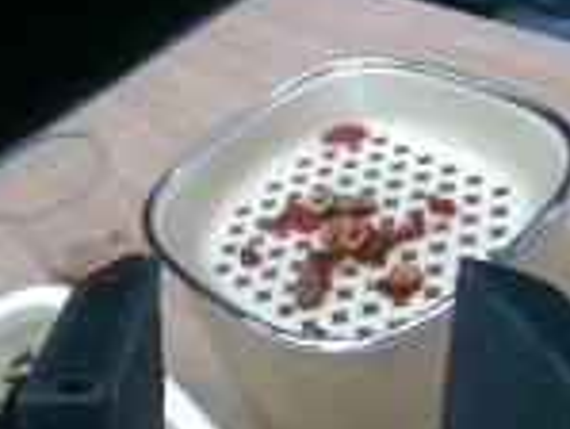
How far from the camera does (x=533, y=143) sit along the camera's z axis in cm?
32.0

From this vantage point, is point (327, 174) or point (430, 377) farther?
point (327, 174)

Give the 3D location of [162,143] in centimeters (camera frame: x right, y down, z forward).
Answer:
(-8.8, -5.0, 60.0)

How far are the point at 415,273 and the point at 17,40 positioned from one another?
1.279 meters

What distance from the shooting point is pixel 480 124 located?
0.344 metres

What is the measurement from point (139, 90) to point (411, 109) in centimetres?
34.7

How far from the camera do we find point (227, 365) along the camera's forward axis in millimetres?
326

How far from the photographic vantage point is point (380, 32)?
2.094ft

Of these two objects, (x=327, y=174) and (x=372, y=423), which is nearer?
(x=372, y=423)

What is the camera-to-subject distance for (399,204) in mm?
338

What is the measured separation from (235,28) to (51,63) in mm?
885

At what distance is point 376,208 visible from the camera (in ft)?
1.109

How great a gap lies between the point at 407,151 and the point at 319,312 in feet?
0.316

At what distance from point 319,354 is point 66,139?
0.967 feet

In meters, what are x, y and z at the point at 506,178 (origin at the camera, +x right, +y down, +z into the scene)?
(0.085, -0.013, 0.331)

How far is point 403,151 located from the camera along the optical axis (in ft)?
1.198

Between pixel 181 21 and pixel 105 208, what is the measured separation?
120.3 cm

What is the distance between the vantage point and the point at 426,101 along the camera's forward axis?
1.181 ft

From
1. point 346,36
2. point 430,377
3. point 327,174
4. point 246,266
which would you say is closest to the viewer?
point 430,377

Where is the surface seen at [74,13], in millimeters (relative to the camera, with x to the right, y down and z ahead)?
(-374, -354, 1483)

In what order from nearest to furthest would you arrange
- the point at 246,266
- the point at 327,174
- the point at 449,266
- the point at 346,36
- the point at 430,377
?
1. the point at 430,377
2. the point at 449,266
3. the point at 246,266
4. the point at 327,174
5. the point at 346,36

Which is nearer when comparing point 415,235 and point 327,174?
point 415,235

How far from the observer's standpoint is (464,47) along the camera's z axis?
0.597m
